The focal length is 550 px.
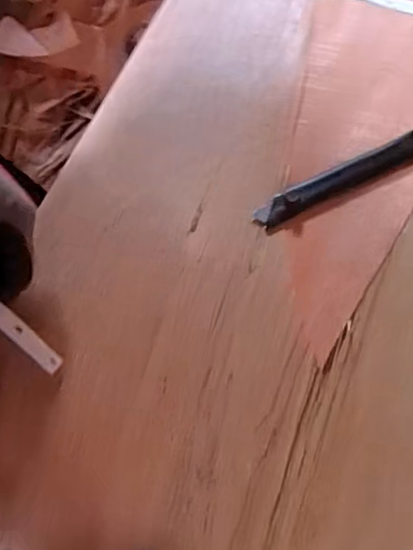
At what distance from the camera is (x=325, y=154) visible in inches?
17.18

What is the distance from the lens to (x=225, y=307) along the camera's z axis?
0.400m

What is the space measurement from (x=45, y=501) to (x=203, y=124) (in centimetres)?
30.9

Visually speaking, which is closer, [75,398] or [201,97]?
[75,398]

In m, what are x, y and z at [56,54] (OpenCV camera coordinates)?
(-0.351, -0.520, 1.310)

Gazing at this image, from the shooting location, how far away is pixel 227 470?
1.193 feet

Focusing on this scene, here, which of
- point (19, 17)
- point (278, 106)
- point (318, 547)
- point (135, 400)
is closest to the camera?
point (318, 547)

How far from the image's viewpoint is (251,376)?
382 mm

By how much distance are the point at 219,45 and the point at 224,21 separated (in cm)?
2.8

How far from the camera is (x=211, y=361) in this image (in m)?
0.387

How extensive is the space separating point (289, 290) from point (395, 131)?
160mm

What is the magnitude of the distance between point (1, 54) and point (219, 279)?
1.189m

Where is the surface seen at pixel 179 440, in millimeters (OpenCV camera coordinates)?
(-18, 110, 372)

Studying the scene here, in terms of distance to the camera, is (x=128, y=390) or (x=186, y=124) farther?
(x=186, y=124)

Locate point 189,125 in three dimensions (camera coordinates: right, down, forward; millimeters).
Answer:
(-15, -126, 466)

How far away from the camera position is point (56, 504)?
364 millimetres

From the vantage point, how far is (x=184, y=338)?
39.4 centimetres

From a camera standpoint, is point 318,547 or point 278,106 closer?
point 318,547

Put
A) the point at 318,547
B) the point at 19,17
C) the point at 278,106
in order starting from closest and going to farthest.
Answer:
the point at 318,547
the point at 278,106
the point at 19,17

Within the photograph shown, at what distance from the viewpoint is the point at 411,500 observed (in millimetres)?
353

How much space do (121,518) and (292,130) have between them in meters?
0.314

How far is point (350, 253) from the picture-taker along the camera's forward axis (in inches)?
15.96

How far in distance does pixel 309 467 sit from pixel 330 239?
0.532ft
